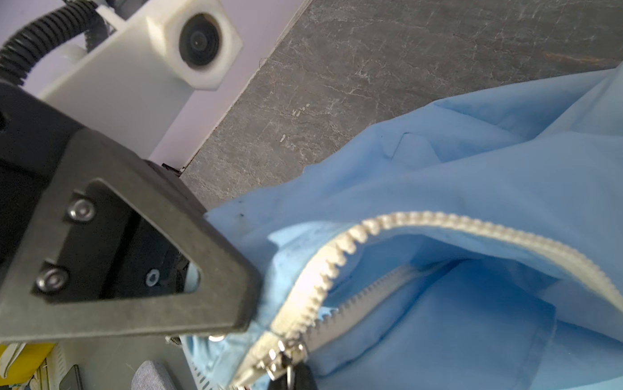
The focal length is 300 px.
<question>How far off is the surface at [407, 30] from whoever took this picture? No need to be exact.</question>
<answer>19 inches</answer>
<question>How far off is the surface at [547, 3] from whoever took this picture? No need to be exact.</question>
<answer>16 inches</answer>
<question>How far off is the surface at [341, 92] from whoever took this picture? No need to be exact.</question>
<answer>20 inches</answer>
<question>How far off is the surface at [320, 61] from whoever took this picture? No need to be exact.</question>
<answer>22 inches</answer>
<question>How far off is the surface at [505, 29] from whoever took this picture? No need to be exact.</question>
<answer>16 inches</answer>
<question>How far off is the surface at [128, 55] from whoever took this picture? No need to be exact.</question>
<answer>4 inches</answer>
